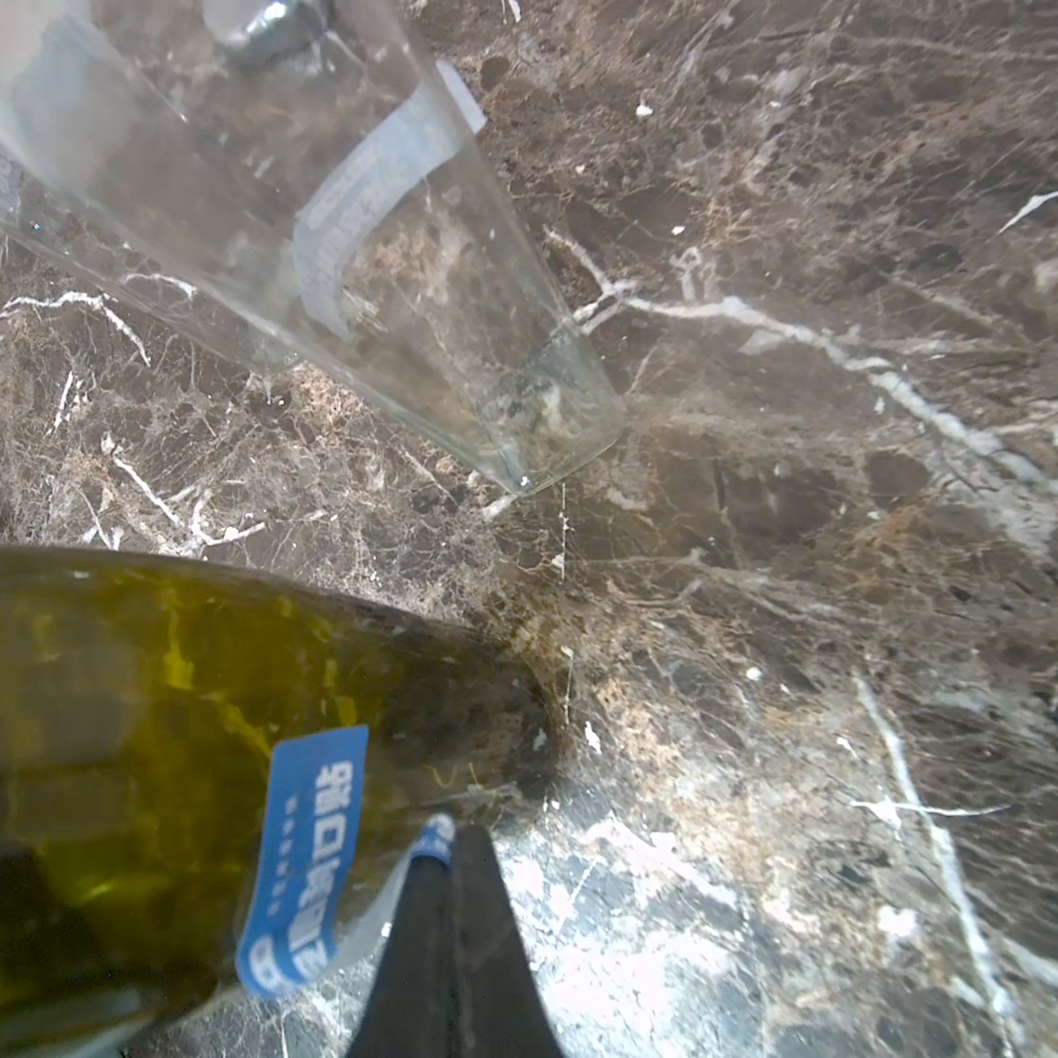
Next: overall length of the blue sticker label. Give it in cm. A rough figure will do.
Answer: ~4 centimetres
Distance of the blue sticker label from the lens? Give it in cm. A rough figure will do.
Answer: ~10 centimetres
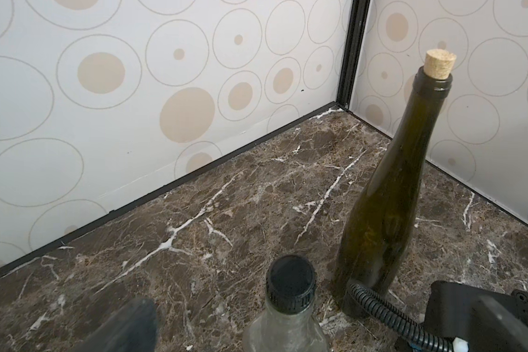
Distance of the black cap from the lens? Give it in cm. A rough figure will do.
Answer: ~17 centimetres
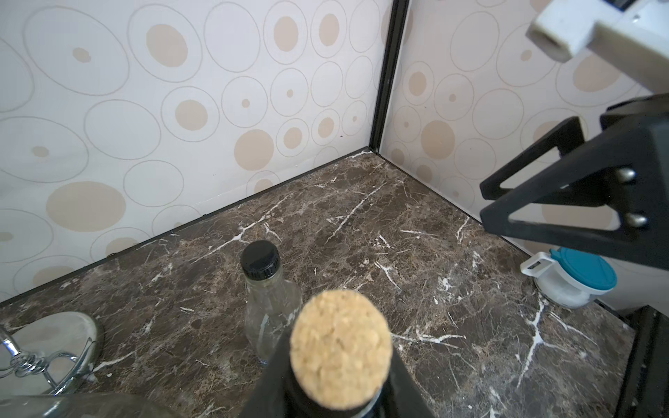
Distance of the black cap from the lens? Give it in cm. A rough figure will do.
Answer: ~18 centimetres
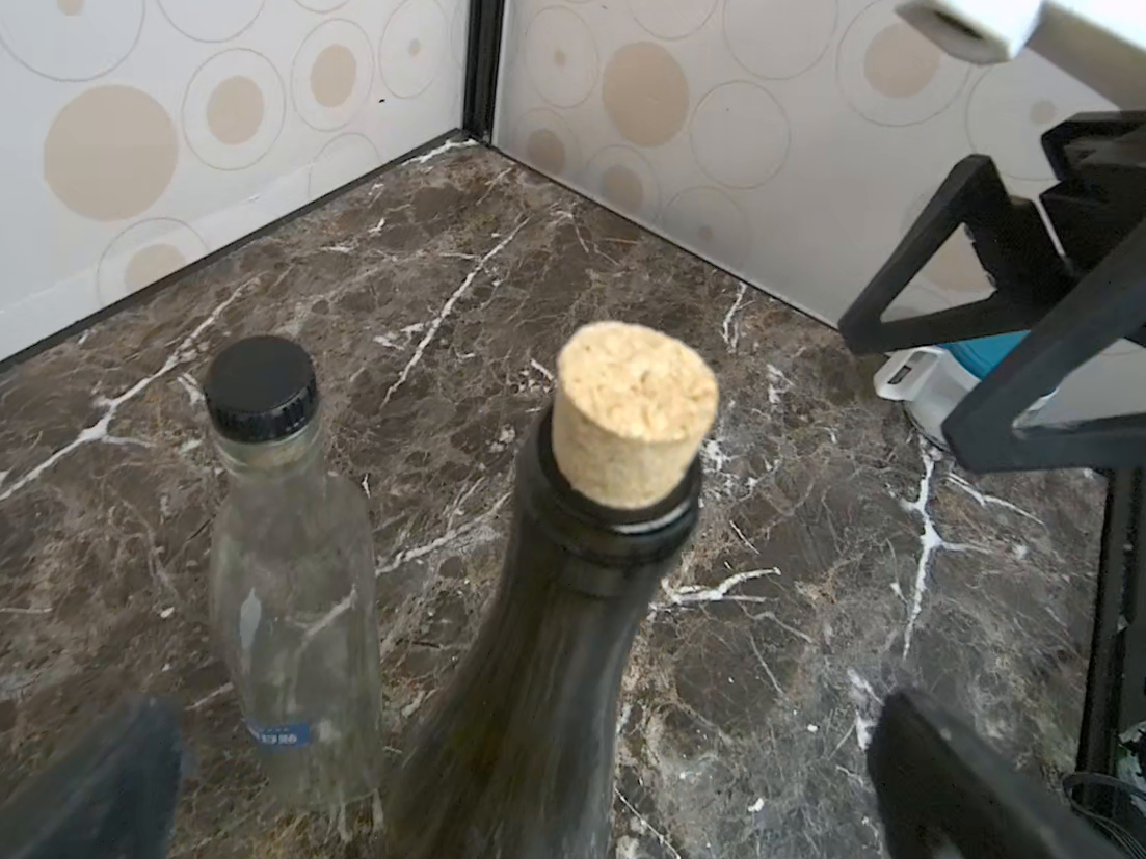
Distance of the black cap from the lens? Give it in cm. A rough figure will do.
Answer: ~19 centimetres
